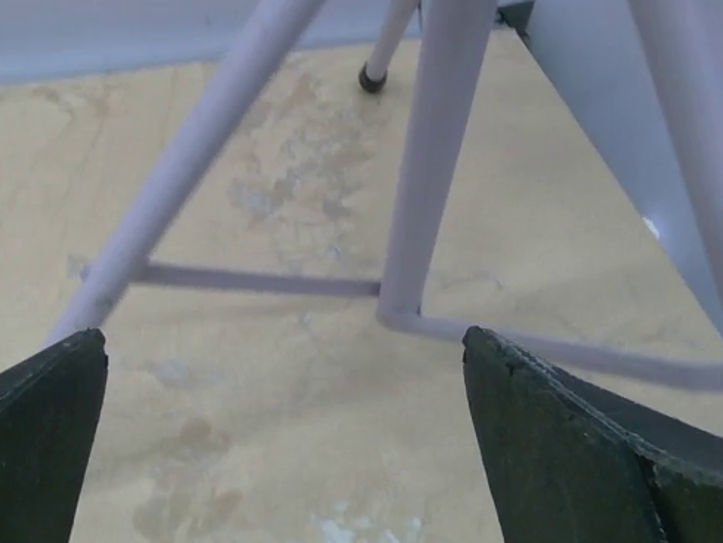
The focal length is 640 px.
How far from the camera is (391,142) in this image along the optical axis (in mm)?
431

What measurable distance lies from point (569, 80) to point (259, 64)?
387mm

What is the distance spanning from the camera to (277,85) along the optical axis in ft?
1.504

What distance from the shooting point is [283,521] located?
0.917 feet

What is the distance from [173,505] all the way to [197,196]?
188 millimetres

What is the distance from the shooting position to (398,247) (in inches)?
10.09

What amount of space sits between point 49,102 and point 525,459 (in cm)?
43.0

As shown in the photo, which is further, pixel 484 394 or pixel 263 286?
pixel 263 286

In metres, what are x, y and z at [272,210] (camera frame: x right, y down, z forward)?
(-0.055, -0.037, 0.387)

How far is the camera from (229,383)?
316 millimetres

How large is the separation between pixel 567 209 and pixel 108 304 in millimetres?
301

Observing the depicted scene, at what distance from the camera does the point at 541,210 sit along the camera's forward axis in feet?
1.336

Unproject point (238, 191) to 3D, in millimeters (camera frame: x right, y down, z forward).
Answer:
(-77, -50, 394)

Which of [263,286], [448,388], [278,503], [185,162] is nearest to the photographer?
[185,162]

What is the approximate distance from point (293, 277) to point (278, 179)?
0.079m

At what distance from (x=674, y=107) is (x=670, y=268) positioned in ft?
0.815

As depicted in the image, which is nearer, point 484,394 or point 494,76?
point 484,394

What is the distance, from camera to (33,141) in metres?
0.406

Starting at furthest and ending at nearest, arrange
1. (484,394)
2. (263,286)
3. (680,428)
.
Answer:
1. (263,286)
2. (484,394)
3. (680,428)

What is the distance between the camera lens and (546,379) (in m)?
0.112

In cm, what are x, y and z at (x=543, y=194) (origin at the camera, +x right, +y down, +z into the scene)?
(11.2, -4.8, 41.5)

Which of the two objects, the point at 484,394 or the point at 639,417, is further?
the point at 484,394

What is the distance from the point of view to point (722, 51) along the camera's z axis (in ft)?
1.167
